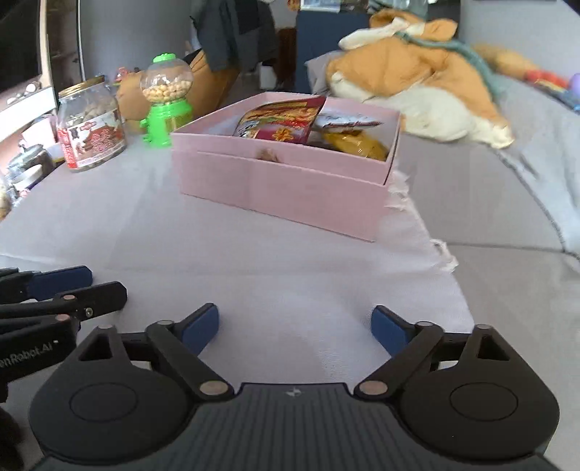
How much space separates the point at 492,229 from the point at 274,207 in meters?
0.389

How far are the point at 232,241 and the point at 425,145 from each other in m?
0.586

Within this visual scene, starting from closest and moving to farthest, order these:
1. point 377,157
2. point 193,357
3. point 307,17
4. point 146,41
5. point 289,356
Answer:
point 193,357 < point 289,356 < point 377,157 < point 307,17 < point 146,41

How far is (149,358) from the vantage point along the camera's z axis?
75 mm

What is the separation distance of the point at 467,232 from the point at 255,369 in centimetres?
39.1

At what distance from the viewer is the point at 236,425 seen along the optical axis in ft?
0.142

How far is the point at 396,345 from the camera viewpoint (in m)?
0.102

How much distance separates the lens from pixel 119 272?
0.570 ft

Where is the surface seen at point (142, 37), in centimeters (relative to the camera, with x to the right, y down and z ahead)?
(-195.8, -268.2, 229.1)

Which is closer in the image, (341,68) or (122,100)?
(341,68)

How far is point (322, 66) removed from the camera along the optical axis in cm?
115.8

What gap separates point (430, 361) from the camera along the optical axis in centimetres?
6.9

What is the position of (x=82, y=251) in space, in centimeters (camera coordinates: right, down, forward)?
(-19.1, 0.6, 18.8)

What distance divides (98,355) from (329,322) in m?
0.121

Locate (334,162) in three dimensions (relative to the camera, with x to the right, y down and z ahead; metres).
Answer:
(0.028, -0.056, 0.177)

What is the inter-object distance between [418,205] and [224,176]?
0.325 m

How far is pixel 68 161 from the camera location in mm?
304

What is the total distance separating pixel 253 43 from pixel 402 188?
50.44 inches

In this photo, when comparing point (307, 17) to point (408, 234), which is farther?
point (307, 17)

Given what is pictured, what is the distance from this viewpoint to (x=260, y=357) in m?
0.134

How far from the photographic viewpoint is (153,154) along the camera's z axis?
0.340 metres

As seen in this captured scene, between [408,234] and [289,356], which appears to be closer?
[289,356]

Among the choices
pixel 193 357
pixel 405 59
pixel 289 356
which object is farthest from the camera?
pixel 405 59
